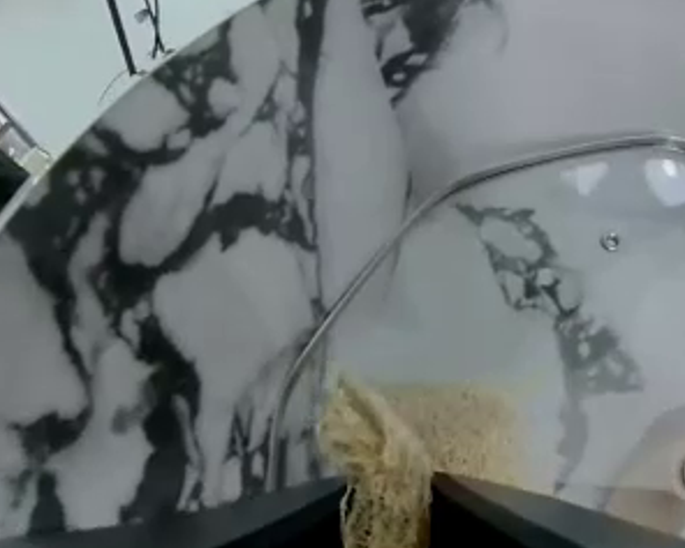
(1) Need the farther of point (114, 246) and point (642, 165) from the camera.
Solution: point (642, 165)
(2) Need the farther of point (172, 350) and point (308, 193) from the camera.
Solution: point (308, 193)
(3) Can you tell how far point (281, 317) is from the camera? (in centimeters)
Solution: around 13.1 cm
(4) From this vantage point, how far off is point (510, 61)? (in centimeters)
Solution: around 14.6 cm
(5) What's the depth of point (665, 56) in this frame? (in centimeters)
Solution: around 10.4 cm
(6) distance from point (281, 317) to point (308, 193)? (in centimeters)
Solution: around 5.0 cm
